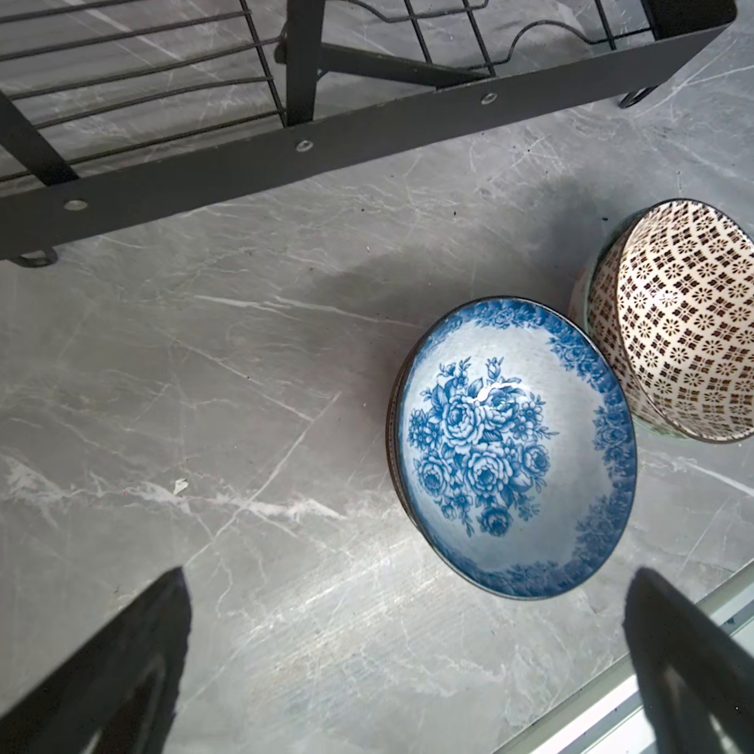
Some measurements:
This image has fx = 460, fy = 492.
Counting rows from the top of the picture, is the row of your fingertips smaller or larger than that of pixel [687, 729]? The row number is smaller for the fingertips.
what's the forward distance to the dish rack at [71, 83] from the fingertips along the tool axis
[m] 0.213 m more.
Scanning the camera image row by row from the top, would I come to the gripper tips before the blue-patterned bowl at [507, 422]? No.
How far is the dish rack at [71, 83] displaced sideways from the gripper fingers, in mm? From here, 175 mm left.
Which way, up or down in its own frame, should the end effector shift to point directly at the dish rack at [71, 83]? The gripper should go up.
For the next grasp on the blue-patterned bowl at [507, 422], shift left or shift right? For the blue-patterned bowl at [507, 422], it's right.
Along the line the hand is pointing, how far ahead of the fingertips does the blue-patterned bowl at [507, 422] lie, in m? 0.140 m or so.
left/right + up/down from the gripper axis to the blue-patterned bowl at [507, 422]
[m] Go 0.054 m right and 0.064 m down.
